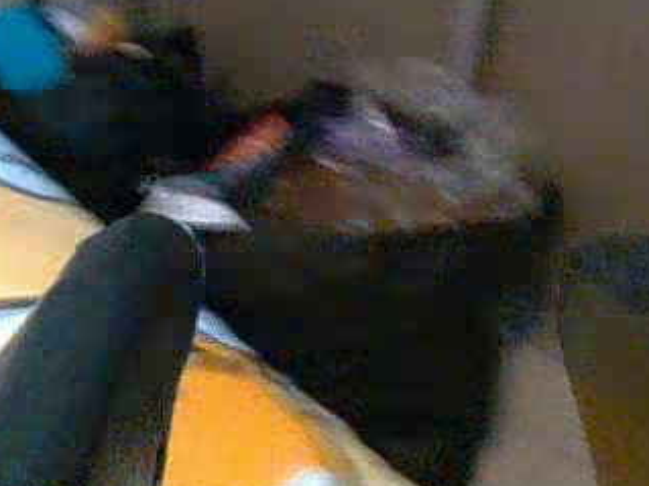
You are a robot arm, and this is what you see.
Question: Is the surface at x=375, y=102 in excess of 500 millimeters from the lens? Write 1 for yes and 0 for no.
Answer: 1

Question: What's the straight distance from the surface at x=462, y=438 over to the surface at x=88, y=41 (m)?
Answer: ~0.651 meters

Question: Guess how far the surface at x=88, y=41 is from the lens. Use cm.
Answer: ~102.1 centimeters

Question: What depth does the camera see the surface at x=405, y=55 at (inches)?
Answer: ~39.0 inches

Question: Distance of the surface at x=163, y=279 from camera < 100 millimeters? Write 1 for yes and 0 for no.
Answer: 1

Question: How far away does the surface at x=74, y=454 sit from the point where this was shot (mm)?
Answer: ~61 millimeters

